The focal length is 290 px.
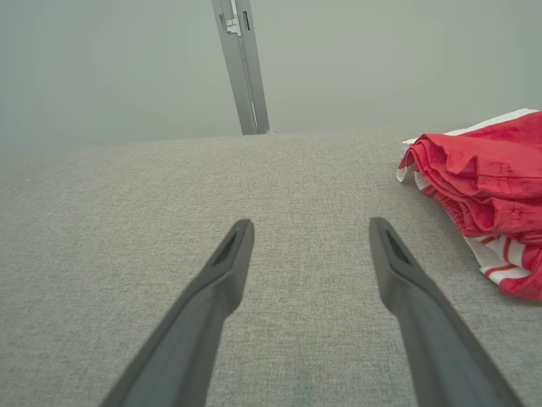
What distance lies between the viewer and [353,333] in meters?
0.17

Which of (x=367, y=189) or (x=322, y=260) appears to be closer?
(x=322, y=260)

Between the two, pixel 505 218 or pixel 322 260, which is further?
pixel 322 260

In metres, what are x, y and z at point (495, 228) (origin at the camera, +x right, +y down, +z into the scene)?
(0.129, 0.014, 0.152)

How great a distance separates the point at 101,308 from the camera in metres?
0.21

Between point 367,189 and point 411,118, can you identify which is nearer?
point 367,189

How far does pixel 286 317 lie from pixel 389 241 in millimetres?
115

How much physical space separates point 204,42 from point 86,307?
1.983ft

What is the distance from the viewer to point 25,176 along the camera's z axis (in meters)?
0.41

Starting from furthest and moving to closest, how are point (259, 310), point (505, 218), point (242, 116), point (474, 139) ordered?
1. point (242, 116)
2. point (474, 139)
3. point (259, 310)
4. point (505, 218)

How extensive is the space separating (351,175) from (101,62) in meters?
0.70

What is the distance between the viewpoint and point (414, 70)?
614mm

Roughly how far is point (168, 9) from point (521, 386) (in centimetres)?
77.4

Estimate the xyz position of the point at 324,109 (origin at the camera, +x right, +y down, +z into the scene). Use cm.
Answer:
(13.4, -22.8, 70.0)

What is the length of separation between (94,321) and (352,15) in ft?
2.17

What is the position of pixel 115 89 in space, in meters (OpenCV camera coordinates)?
(-0.375, -0.277, 0.743)

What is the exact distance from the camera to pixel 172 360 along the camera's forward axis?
0.208 ft

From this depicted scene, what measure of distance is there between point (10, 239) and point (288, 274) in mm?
273

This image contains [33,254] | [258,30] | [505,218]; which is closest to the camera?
[505,218]

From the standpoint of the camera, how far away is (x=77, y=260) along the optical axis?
0.832ft

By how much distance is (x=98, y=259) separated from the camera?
0.818ft

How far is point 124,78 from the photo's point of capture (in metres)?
0.72

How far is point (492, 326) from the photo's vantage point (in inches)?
6.22
